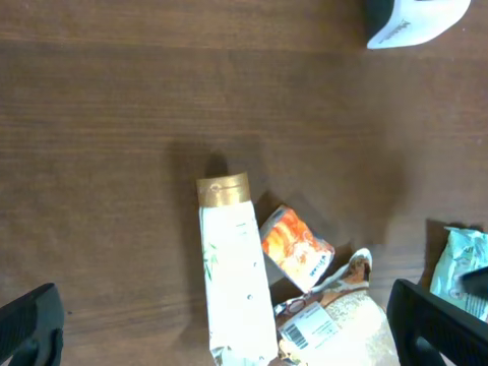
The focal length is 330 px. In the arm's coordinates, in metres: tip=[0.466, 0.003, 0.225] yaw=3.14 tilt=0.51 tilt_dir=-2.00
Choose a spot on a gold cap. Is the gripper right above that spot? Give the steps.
Gold cap: pixel (223, 191)
Spot straight below the gripper: (173, 217)
Offset right in the picture ≈ 0.040 m
Offset up in the picture ≈ 0.026 m
Picture right, in the arm's axes = (cos(yaw), sin(yaw)) = (cos(3.14), sin(3.14)) = (-1.000, 0.002)
Picture up, in the arm's axes = (-sin(yaw), cos(yaw)) = (-0.002, -1.000)
Move = offset right * picture right + offset up * picture up = 0.040 * (-1.000, 0.002) + 0.026 * (-0.002, -1.000) = (-0.040, -0.026) m
New position = tip + move = (0.466, 0.003) + (-0.040, -0.026) = (0.426, -0.023) m
Length of the move = sqrt((-0.040)^2 + (-0.026)^2) = 0.048 m
Lined up (within 0.02 m)? 0.048 >= 0.02, so no
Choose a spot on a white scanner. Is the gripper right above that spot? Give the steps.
White scanner: pixel (406, 21)
Spot straight below the gripper: (173, 217)
Offset right in the picture ≈ 0.217 m
Offset up in the picture ≈ 0.191 m
Picture right, in the arm's axes = (cos(yaw), sin(yaw)) = (cos(3.14), sin(3.14)) = (-1.000, 0.002)
Picture up, in the arm's axes = (-sin(yaw), cos(yaw)) = (-0.002, -1.000)
Move = offset right * picture right + offset up * picture up = 0.217 * (-1.000, 0.002) + 0.191 * (-0.002, -1.000) = (-0.217, -0.191) m
New position = tip + move = (0.466, 0.003) + (-0.217, -0.191) = (0.249, -0.188) m
Length of the move = sqrt((-0.217)^2 + (-0.191)^2) = 0.289 m
Lined up (within 0.02 m)? 0.289 >= 0.02, so no
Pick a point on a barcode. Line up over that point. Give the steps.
Barcode: pixel (293, 333)
Spot straight below the gripper: (173, 217)
Offset right in the picture ≈ 0.114 m
Offset up in the picture ≈ -0.113 m
Picture right, in the arm's axes = (cos(yaw), sin(yaw)) = (cos(3.14), sin(3.14)) = (-1.000, 0.002)
Picture up, in the arm's axes = (-sin(yaw), cos(yaw)) = (-0.002, -1.000)
Move = offset right * picture right + offset up * picture up = 0.114 * (-1.000, 0.002) + (-0.113) * (-0.002, -1.000) = (-0.114, 0.113) m
New position = tip + move = (0.466, 0.003) + (-0.114, 0.113) = (0.352, 0.116) m
Length of the move = sqrt((-0.114)^2 + 0.113^2) = 0.161 m
Lined up before the move (within 0.02 m)? 0.161 >= 0.02, so no
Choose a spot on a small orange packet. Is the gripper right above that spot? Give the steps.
Small orange packet: pixel (300, 252)
Spot straight below the gripper: (173, 217)
Offset right in the picture ≈ 0.122 m
Offset up in the picture ≈ -0.034 m
Picture right, in the arm's axes = (cos(yaw), sin(yaw)) = (cos(3.14), sin(3.14)) = (-1.000, 0.002)
Picture up, in the arm's axes = (-sin(yaw), cos(yaw)) = (-0.002, -1.000)
Move = offset right * picture right + offset up * picture up = 0.122 * (-1.000, 0.002) + (-0.034) * (-0.002, -1.000) = (-0.122, 0.034) m
New position = tip + move = (0.466, 0.003) + (-0.122, 0.034) = (0.344, 0.037) m
Length of the move = sqrt((-0.122)^2 + 0.034^2) = 0.127 m
Lined up (within 0.02 m)? 0.127 >= 0.02, so no
